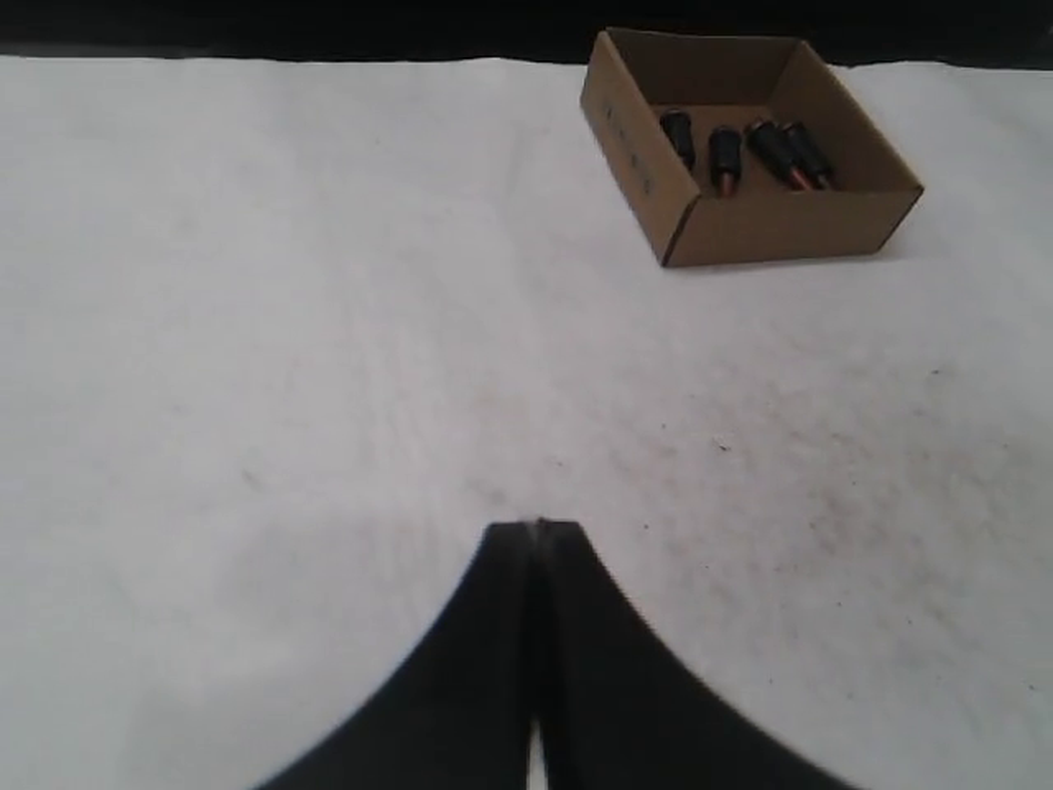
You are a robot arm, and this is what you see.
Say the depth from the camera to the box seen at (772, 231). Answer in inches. 17.8 inches.
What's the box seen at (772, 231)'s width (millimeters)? 169 millimeters.
